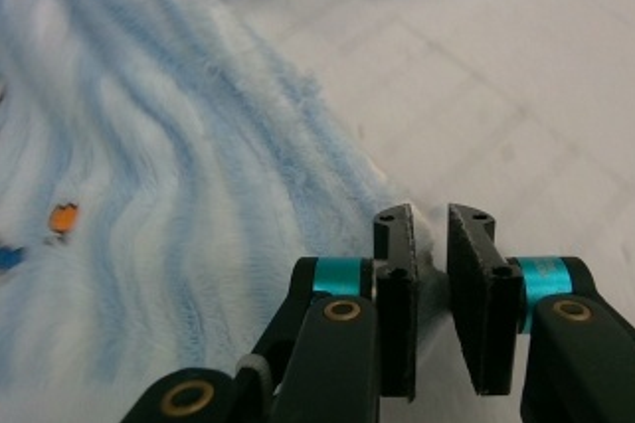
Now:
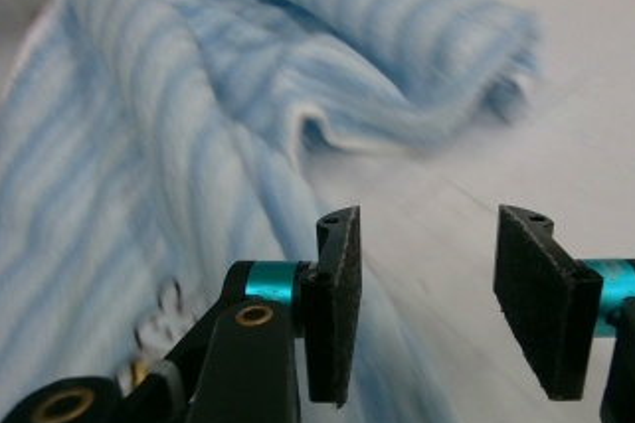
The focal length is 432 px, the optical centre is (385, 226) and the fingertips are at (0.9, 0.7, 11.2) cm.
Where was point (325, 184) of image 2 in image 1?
[252, 18]
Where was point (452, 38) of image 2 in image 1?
out of view
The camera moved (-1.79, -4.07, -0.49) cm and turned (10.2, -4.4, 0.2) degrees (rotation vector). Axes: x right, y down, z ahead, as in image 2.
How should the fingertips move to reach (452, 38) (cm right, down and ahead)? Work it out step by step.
Match in image 1: out of view, so can't triangulate
Depth by eye ≈ 19.9 cm
Right of the camera = (x - centre x) · depth / focal length = (452 - 385) · 19.9 / 432 = 3.1 cm
Down from the camera = (y - centre y) · depth / focal length = (38 - 226) · 19.9 / 432 = -8.7 cm
Offset = (right, down, depth) - fingertips = (3.1, -8.7, 19.9) - (0.9, 0.7, 11.2) = (2.2, -9.4, 8.7) cm
Would closing now pinch that exact spot? no
